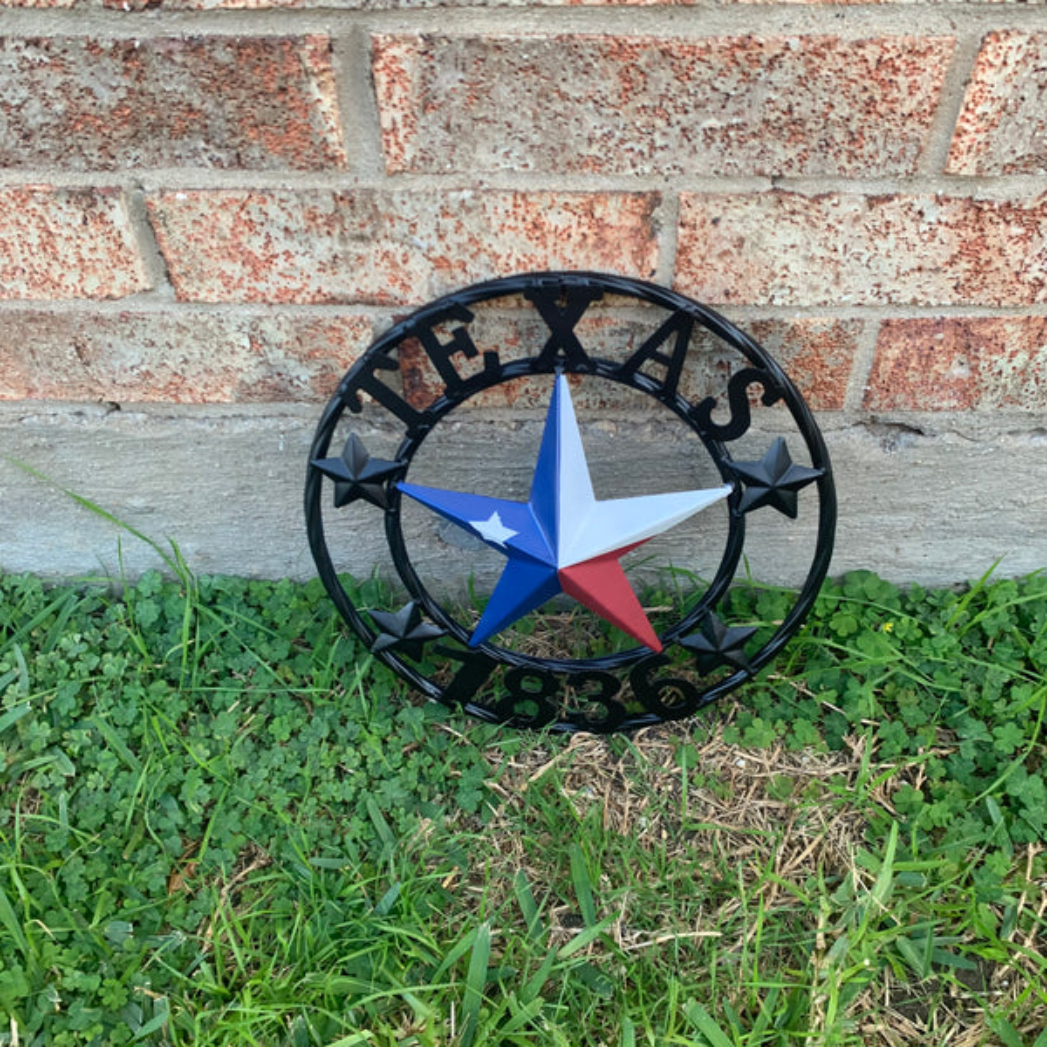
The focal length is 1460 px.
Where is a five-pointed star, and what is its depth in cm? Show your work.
Location: (564, 533)
Opposite edges: (400, 487), (721, 498)
Span in pixels = √((721 - 400)² + (498 - 487)²) = 321 px
Actual span ≈ 18.0 cm
Depth = focal length · actual span / span in pixels = 1460 · 18.0 / 321 = 81.9 cm
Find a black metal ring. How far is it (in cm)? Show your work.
Location: (547, 362)
Opposite edges: (374, 346), (761, 665)
Span in pixels = √((761 - 374)² + (665 - 346)²) = 502 px
Actual span ≈ 29.0 cm
Depth = focal length · actual span / span in pixels = 1460 · 29.0 / 502 = 84.3 cm
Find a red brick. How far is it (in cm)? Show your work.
Location: (656, 103)
Opposite edges: (379, 103), (934, 103)
Span in pixels = 934 - 379 = 555 px
Actual span ≈ 29.6 cm
Depth = focal length · actual span / span in pixels = 1460 · 29.6 / 555 = 77.9 cm
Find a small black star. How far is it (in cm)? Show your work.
Location: (773, 480)
Opposite edges: (745, 487), (822, 470)
Span in pixels = √((822 - 745)² + (487 - 470)²) = 79 px
Actual span ≈ 4.4 cm
Depth = focal length · actual span / span in pixels = 1460 · 4.4 / 79 = 81.3 cm
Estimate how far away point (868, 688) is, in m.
0.903
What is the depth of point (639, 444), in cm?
90.1
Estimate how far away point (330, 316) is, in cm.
85.7
